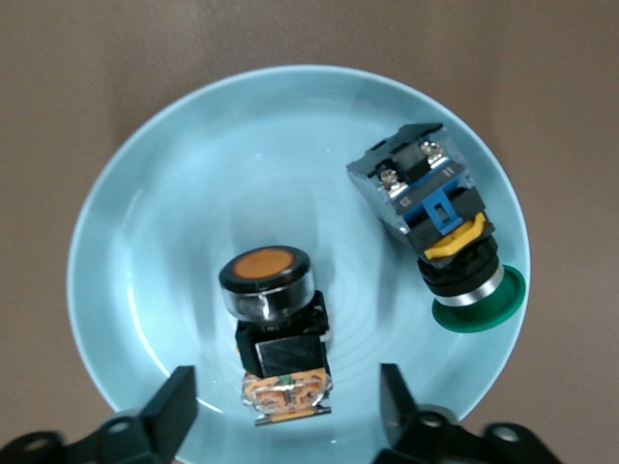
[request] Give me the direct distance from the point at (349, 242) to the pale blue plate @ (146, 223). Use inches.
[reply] 3.3 in
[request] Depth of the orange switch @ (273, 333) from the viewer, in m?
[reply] 0.142 m
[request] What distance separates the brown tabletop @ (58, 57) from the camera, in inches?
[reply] 5.3 in
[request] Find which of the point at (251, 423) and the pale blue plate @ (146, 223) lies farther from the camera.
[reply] the point at (251, 423)
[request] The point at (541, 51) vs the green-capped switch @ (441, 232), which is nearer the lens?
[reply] the green-capped switch @ (441, 232)
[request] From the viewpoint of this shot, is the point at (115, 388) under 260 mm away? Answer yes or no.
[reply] yes
